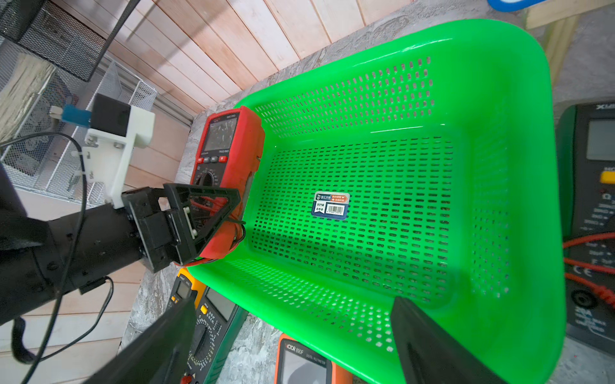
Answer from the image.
- The red multimeter at <229, 152> stays put; if you carried the green basket at <417, 125> there, would you move it right or left across the image?
= left
- To bring the orange multimeter at <302, 365> to the green basket at <417, 125>, is the motion to the right or to the left in the image?
= right
- Approaching the green basket at <417, 125>: gripper up or down in frame?
= up
- Assess: does a 3 cm forward motion of the gripper leave the fingertips short of the orange multimeter at <302, 365>?
= Yep
- Which vertical direction in the image takes the gripper away from the orange multimeter at <302, 365>, down or up?
= up
